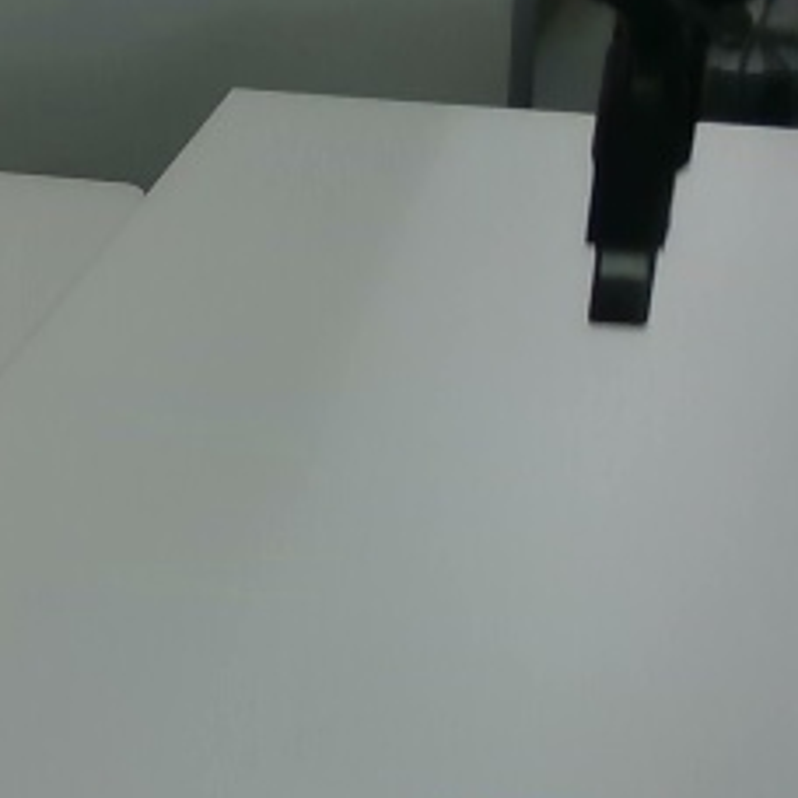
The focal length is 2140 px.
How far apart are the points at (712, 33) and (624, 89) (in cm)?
7.7
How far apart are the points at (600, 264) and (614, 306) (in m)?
0.016
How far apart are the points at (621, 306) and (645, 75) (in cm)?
9.0
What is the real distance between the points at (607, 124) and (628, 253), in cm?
5.8
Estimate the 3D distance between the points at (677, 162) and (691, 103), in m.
0.021
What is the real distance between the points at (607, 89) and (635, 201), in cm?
14.6
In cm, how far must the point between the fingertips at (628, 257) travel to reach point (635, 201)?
4.4
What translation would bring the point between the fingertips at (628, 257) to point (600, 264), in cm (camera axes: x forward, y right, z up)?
-4.9, -2.2, -1.2
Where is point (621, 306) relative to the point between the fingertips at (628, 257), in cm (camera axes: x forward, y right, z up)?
-4.6, -1.4, -2.7
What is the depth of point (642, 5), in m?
0.723
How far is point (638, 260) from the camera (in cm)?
76.3
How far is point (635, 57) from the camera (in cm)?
73.5
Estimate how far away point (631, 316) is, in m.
0.779
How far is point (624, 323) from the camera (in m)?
0.789
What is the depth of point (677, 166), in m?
0.751
